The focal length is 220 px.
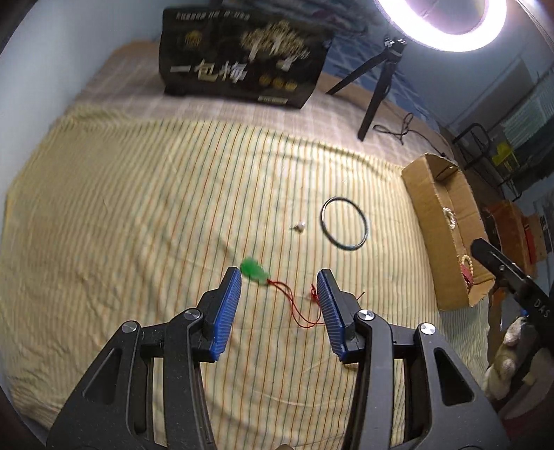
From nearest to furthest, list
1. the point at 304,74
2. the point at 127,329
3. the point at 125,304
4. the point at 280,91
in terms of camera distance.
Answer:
1. the point at 127,329
2. the point at 125,304
3. the point at 304,74
4. the point at 280,91

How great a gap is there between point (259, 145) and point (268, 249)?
0.439ft

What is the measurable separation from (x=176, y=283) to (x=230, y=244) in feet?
0.216

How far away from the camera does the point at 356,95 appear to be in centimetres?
41.4

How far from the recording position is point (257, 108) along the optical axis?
0.295 metres

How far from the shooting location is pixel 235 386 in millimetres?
160

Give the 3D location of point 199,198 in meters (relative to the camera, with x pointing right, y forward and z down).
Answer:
(-0.082, 0.217, -0.027)

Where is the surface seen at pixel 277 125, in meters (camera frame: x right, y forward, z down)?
(0.001, 0.292, -0.145)

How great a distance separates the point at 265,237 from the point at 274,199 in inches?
1.82

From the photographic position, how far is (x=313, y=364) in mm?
186

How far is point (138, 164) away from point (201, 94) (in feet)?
0.504

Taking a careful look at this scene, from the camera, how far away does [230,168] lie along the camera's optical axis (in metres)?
0.239

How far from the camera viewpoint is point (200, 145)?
23.9 cm

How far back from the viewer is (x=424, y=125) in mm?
496

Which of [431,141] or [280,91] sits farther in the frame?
[431,141]

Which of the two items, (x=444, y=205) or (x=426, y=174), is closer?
(x=426, y=174)

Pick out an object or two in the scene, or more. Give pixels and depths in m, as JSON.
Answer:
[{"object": "green pendant", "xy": [254, 269], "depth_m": 0.208}]

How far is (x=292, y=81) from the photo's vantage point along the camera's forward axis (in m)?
0.269
